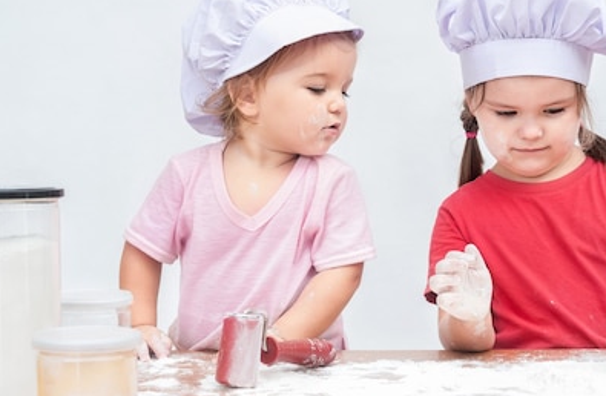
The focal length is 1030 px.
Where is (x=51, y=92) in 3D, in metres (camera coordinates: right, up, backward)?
(-0.56, 0.23, -2.33)

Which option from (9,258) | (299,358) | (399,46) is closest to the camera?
(9,258)

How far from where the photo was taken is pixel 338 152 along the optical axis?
2.34 m

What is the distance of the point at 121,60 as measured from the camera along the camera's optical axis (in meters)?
2.33

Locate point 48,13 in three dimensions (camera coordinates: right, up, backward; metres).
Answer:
(-0.57, 0.41, -2.33)

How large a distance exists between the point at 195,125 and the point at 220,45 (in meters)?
0.17

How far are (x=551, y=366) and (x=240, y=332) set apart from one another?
13.2 inches

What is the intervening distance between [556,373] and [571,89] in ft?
1.54

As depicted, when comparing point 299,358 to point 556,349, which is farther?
point 556,349

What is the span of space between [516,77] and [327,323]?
1.34ft

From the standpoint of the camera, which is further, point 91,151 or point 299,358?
point 91,151

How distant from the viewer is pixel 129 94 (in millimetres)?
2332

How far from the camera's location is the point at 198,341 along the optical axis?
1.45m

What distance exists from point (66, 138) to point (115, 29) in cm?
27

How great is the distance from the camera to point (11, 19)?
7.67ft

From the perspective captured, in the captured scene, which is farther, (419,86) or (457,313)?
(419,86)

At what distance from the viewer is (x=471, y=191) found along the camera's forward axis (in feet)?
4.92

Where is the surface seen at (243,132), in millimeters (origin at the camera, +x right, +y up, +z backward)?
(-85, 93, -1475)

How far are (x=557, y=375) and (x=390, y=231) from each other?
1.31m

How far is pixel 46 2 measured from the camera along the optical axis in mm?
2332

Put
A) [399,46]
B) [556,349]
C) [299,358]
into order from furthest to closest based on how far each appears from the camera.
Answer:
[399,46] > [556,349] > [299,358]

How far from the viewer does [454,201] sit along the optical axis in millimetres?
1502

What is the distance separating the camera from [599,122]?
89.2 inches
